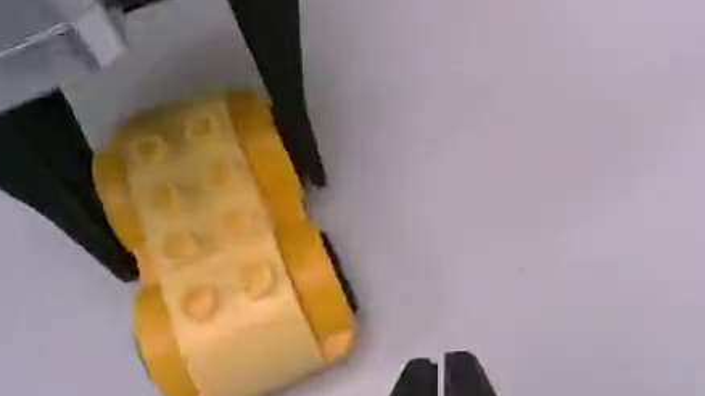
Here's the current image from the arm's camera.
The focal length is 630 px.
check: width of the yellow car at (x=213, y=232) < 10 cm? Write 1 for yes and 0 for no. 1
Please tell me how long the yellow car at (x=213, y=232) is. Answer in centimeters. 9 cm
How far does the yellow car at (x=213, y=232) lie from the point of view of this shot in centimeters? 17 cm
